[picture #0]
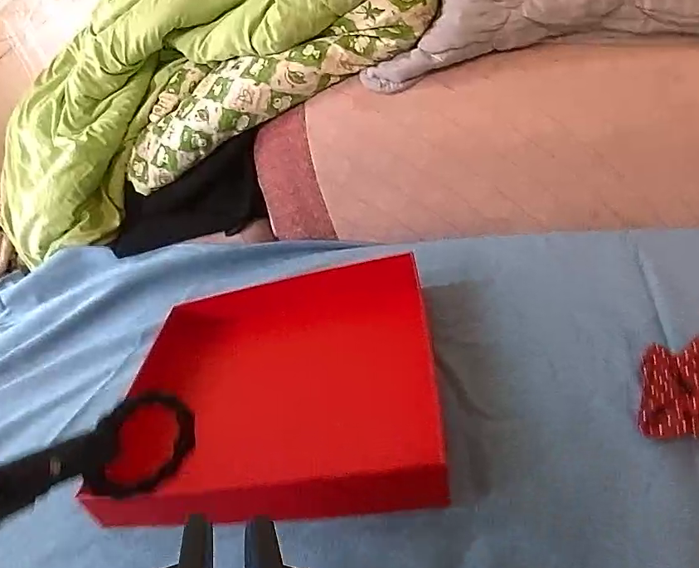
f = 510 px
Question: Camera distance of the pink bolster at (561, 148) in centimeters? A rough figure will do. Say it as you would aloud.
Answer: Forty-nine centimetres

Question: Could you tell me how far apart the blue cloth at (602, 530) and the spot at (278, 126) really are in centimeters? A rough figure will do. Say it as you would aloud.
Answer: Fifty-four centimetres

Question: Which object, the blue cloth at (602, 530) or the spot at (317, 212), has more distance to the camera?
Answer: The spot at (317, 212)

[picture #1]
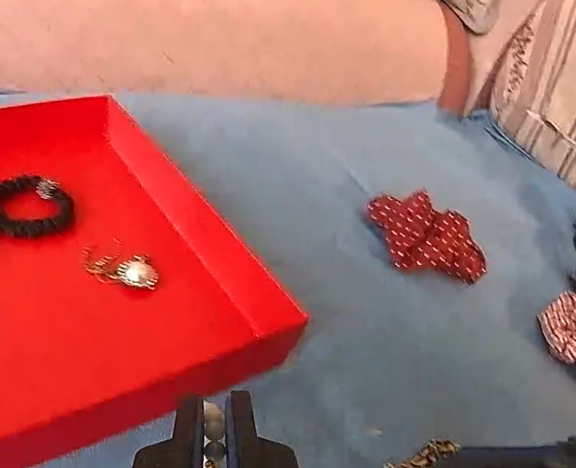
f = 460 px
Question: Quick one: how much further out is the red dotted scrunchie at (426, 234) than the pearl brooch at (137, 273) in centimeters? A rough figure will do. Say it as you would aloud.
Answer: Ten centimetres

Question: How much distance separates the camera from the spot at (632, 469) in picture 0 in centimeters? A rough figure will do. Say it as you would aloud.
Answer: Twenty-four centimetres

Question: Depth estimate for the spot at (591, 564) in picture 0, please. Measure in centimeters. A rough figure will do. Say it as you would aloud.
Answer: Twenty centimetres

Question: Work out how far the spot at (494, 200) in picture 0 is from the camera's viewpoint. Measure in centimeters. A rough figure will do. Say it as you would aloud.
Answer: Fifty-three centimetres

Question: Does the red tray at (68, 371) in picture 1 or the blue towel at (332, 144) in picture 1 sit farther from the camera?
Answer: The blue towel

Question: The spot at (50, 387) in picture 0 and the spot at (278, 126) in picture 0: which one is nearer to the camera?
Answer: The spot at (50, 387) in picture 0

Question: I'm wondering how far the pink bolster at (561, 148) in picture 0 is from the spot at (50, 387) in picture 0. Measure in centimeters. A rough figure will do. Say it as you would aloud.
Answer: Fifty-nine centimetres

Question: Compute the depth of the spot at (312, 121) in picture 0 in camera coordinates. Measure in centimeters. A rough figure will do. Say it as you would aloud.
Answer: Fifty-eight centimetres

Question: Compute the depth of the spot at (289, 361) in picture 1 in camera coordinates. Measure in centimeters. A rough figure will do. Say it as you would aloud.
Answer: Twenty-three centimetres

